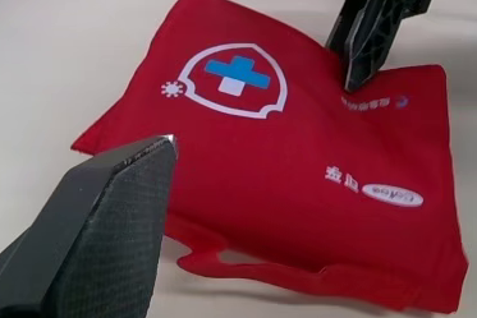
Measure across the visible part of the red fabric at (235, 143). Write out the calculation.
True size ~ 16.9 cm
Edge pixels: (115, 105), (456, 214)
Size in pixels = sqrt((456 - 115)**2 + (214 - 105)**2) = 358 px
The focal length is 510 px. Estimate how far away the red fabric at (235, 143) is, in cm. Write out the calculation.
Depth = focal length * true size / size in pixels = 510 * 16.9 / 358 = 24.1 cm
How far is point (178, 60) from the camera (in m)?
0.258
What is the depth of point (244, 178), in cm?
22.4
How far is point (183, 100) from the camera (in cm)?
24.2
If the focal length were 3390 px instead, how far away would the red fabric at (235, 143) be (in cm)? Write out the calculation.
Depth = focal length * true size / size in pixels = 3390 * 16.9 / 358 = 160.0 cm
